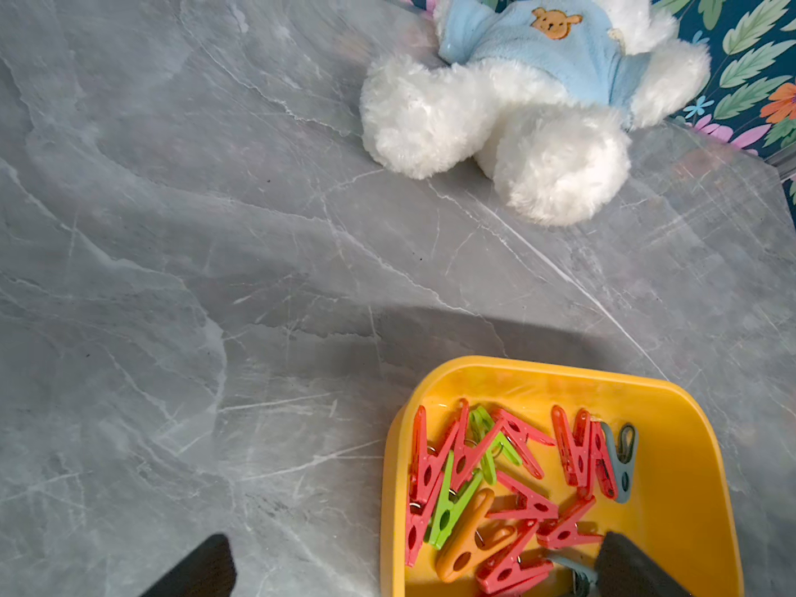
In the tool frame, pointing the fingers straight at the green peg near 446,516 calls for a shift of 15 mm right and 118 mm down.
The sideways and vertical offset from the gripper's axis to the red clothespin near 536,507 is 82 mm right and 138 mm down.
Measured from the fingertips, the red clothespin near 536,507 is 207 mm away.
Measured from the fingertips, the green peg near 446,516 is 161 mm away.
